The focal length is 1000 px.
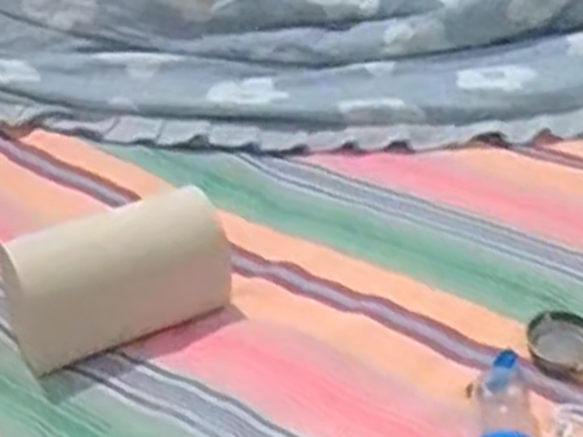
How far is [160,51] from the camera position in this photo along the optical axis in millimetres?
904

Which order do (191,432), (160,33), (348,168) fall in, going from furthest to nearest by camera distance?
1. (160,33)
2. (348,168)
3. (191,432)

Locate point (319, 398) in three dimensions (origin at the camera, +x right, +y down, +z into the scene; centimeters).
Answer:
(1.8, 10.7, 62.1)

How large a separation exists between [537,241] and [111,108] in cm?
38.7

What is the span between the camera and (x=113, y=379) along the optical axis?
0.641 m

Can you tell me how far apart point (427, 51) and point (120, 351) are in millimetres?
434

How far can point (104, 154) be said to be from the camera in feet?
2.818

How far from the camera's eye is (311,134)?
846 mm

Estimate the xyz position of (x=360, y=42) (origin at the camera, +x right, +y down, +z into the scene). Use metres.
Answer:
(0.065, -0.164, 0.918)

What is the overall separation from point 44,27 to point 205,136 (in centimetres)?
20.3

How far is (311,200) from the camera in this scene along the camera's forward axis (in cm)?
78.3

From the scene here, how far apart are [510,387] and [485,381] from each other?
0.015 metres

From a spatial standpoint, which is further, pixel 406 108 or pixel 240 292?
pixel 406 108

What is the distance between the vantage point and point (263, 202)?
77.8 cm

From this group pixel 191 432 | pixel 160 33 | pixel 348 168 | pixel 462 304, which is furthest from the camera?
pixel 160 33

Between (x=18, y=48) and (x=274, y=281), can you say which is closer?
(x=274, y=281)

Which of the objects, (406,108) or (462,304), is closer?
(462,304)

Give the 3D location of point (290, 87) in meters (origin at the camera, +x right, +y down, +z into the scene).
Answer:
(0.000, -0.118, 0.892)

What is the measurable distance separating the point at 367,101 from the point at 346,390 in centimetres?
31.4

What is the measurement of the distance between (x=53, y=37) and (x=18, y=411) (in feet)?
1.385

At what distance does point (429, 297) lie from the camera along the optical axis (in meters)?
0.696

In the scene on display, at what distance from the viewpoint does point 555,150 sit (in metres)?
0.831

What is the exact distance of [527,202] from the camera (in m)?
0.747
